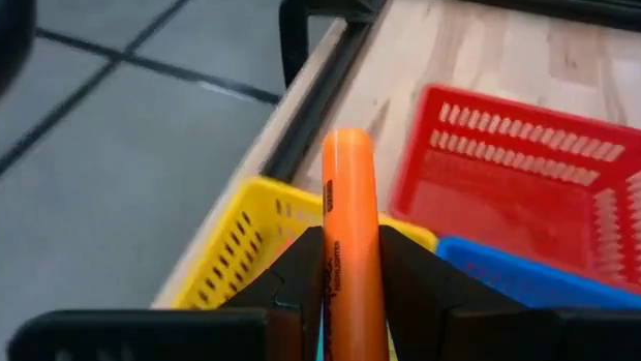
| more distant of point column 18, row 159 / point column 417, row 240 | point column 18, row 159 |
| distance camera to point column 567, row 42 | 13.7 inches |
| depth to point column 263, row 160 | 10.3 inches |
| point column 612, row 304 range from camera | 6.3 inches |
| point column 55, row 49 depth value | 68.2 inches |
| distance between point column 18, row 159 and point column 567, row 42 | 70.1 inches |
